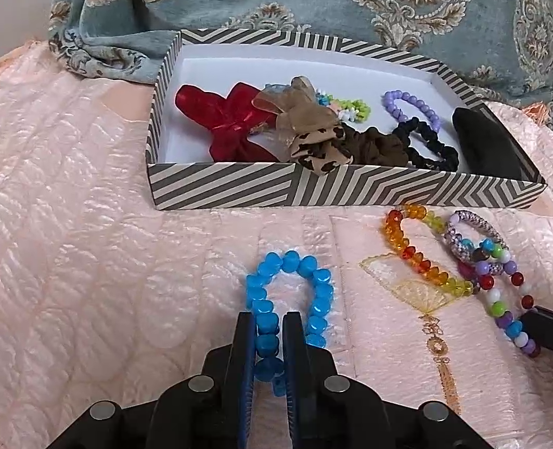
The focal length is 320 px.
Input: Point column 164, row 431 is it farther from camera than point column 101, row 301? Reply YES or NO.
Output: NO
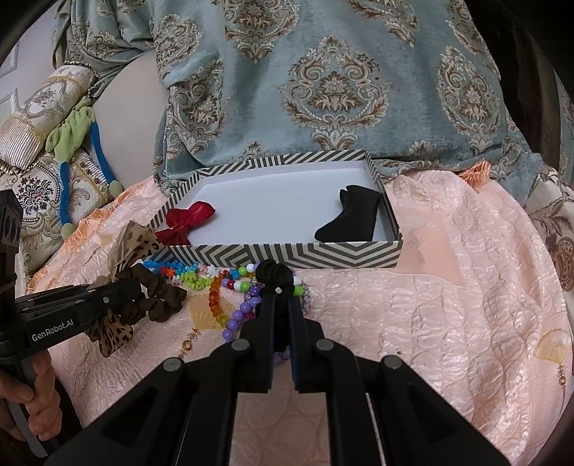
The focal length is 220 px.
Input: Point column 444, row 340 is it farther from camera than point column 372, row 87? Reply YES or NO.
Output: NO
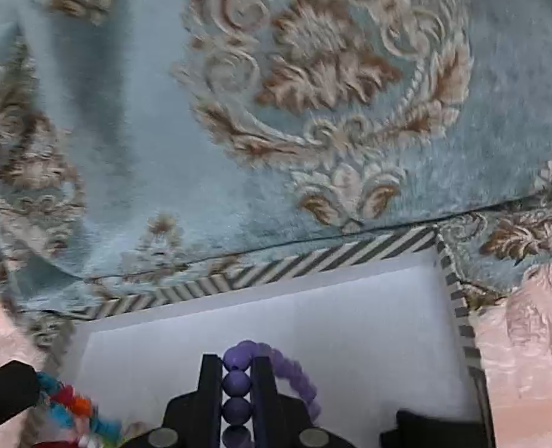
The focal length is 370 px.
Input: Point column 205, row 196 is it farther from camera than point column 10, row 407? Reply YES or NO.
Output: YES
